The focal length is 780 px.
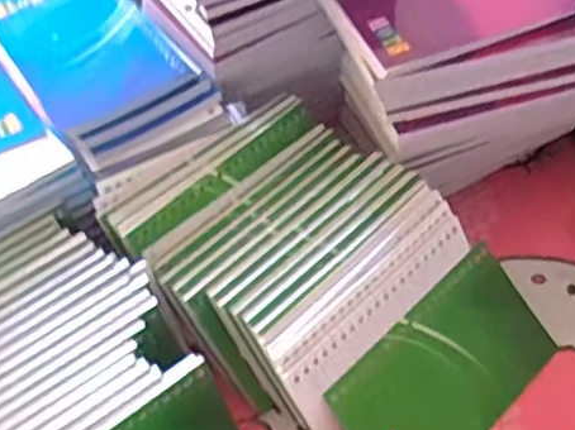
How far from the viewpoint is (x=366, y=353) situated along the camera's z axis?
0.389m

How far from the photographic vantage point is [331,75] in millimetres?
523

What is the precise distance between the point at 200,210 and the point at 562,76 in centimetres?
22.8

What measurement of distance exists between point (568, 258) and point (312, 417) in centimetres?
20.5

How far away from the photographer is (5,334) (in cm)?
37.2

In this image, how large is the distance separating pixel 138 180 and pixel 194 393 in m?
0.123

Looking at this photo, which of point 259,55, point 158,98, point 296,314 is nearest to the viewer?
point 296,314

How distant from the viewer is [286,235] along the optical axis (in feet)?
1.350

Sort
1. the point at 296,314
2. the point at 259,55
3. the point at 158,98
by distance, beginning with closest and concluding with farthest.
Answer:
the point at 296,314
the point at 158,98
the point at 259,55

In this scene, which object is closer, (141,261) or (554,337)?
(141,261)

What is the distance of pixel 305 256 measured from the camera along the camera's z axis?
0.406 meters

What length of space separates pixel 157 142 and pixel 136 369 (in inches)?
5.43

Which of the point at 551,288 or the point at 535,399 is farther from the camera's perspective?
the point at 551,288

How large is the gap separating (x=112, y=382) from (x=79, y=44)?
8.12 inches

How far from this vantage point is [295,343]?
37.2 centimetres

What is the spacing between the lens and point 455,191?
508mm

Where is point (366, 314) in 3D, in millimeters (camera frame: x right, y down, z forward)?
(40, 50, 390)

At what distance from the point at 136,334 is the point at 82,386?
33mm

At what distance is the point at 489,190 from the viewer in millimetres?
511

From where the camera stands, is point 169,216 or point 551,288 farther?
point 551,288

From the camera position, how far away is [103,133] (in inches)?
16.86

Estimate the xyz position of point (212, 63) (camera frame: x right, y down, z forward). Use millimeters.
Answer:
(-43, -87, 456)

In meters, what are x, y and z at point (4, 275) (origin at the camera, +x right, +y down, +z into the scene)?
(-0.139, 0.030, 0.392)
